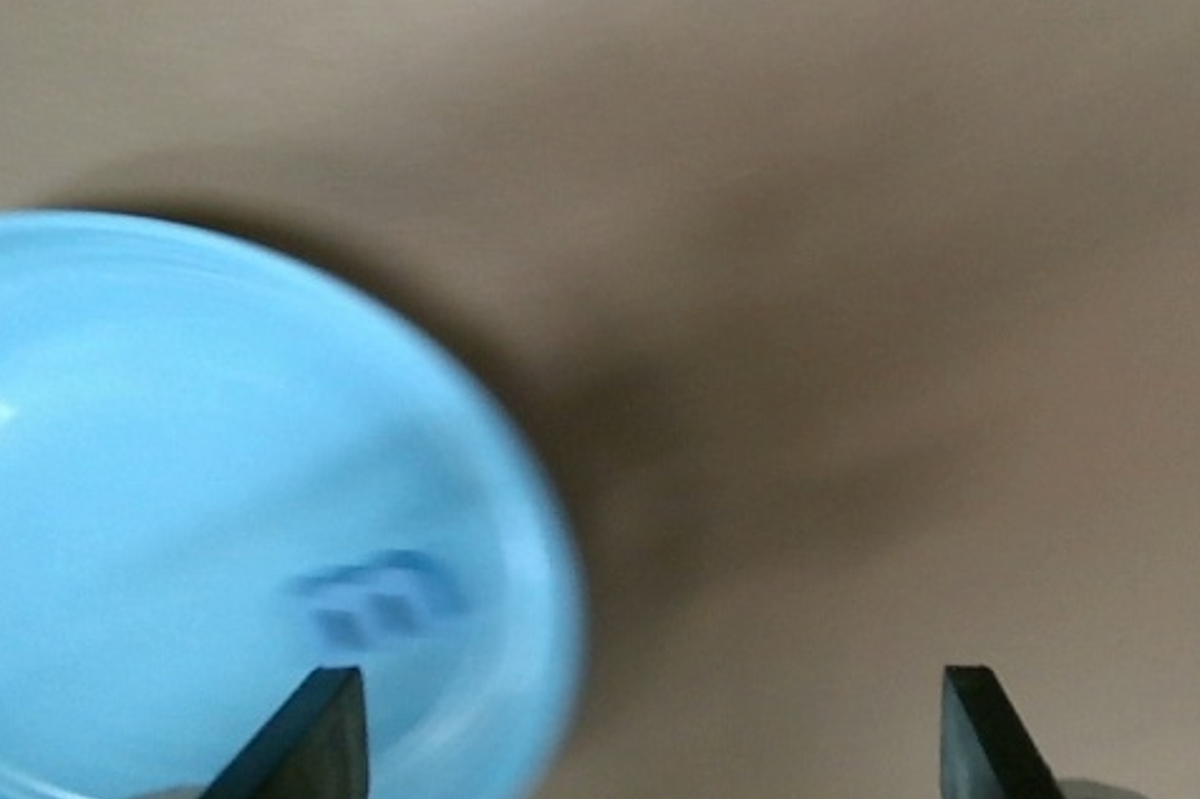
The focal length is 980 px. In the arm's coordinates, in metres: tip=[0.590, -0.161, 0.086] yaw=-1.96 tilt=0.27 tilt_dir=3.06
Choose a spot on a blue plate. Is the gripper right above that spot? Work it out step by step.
Blue plate: at (197, 477)
Going straight down, the gripper lands at: (645, 437)
Error right in the image ≈ -0.108 m
Error up in the image ≈ 0.001 m
Image right, in the arm's axes = (cos(yaw), sin(yaw)) = (cos(-1.96), sin(-1.96)) = (-0.379, -0.925)
Image up, in the arm's axes = (-sin(yaw), cos(yaw)) = (0.925, -0.379)
Move = error right * image right + error up * image up = -0.108 * (-0.379, -0.925) + 0.001 * (0.925, -0.379) = (0.042, 0.100) m
Goal = tip + move = (0.590, -0.161) + (0.042, 0.100) = (0.632, -0.061) m
Length of the move = sqrt(0.042^2 + 0.100^2) = 0.108 m
Lined up (within 0.02 m)? 0.108 >= 0.02, so no
